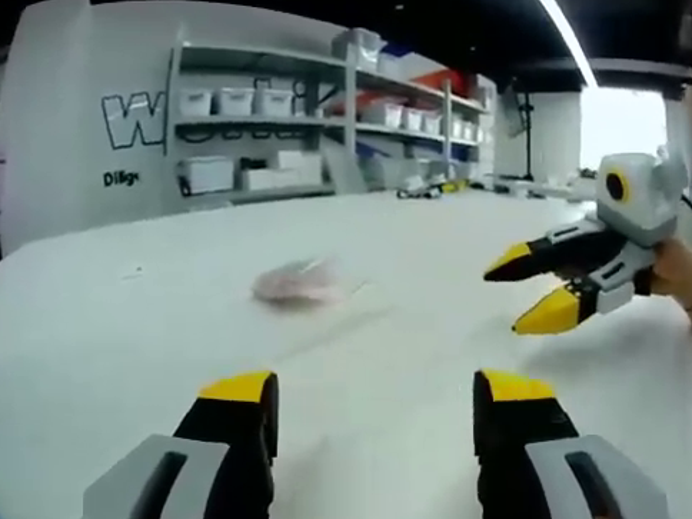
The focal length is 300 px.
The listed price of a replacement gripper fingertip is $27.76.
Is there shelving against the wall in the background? Yes, there is shelving against the wall.
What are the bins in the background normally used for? Storing and organizing items
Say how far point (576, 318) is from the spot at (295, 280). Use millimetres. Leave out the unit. 254
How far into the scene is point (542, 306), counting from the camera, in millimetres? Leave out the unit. 186
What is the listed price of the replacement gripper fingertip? $27.76
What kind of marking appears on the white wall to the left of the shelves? Printed lettering
